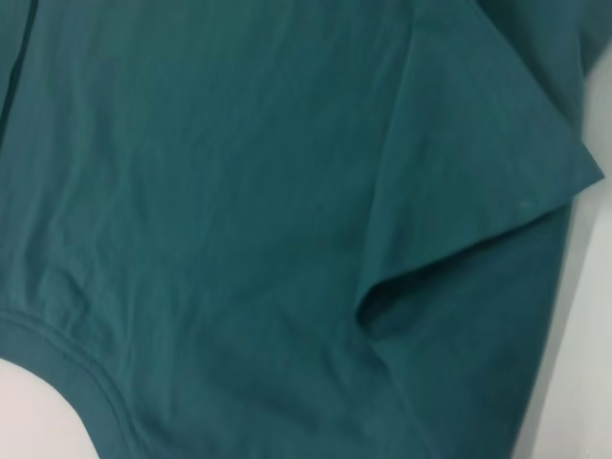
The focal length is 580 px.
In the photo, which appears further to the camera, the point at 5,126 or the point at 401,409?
the point at 5,126

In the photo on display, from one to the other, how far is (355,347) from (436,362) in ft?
0.111

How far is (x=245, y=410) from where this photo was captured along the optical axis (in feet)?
0.835

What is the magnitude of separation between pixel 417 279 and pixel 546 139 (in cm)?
6.9

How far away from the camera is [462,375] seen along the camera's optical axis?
0.700ft

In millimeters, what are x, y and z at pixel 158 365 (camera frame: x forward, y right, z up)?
(282, -75, -65)

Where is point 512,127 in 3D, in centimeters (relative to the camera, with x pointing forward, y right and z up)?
(21.5, 7.4, 3.8)

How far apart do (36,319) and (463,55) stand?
0.267 metres

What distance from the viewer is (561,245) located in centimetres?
20.5

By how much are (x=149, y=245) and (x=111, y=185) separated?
1.87 inches

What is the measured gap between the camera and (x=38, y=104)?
0.369 meters

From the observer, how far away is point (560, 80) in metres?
0.211

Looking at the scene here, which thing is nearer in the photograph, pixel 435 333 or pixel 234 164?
pixel 435 333

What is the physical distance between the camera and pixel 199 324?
10.81 inches

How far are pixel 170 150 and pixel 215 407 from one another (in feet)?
0.437

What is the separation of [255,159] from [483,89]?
109 millimetres

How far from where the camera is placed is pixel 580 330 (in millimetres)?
203

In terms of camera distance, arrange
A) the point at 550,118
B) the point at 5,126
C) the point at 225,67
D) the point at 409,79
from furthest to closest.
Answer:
the point at 5,126 > the point at 225,67 > the point at 409,79 > the point at 550,118

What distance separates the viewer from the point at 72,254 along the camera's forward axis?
32.6 centimetres

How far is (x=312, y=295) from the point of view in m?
0.248

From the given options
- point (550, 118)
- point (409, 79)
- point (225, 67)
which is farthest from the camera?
point (225, 67)

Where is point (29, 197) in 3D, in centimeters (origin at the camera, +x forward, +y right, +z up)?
(35.4, -17.1, 2.1)

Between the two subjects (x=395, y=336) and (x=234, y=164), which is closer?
(x=395, y=336)
